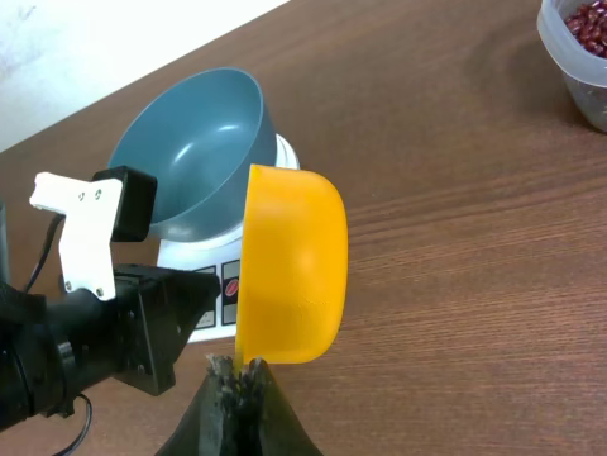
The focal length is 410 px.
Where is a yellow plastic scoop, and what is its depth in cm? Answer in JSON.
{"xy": [295, 221], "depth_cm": 10.5}
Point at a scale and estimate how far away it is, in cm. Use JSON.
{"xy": [211, 255], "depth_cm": 37.7}
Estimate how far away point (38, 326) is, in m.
0.205
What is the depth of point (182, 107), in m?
0.411
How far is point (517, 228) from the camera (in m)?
0.278
